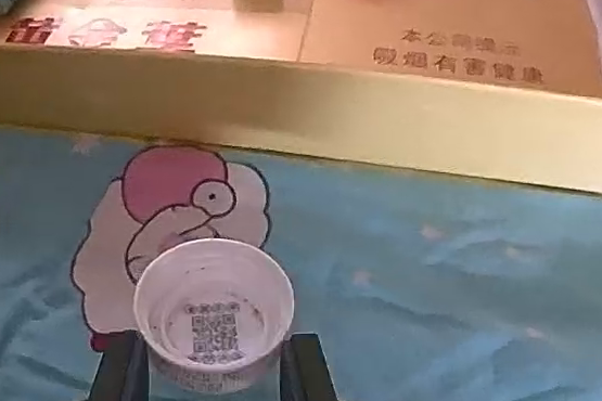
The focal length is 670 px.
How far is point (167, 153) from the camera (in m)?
0.190
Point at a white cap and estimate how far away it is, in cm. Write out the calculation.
Position in the image: (216, 306)
Opposite edges: (135, 315), (293, 315)
Size in pixels = 293 - 135 = 158 px
Physical size ≈ 3.0 cm
Depth = focal length × physical size / size in pixels = 670 × 3.0 / 158 = 12.7 cm
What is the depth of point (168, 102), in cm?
18.3
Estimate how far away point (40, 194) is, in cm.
18.6
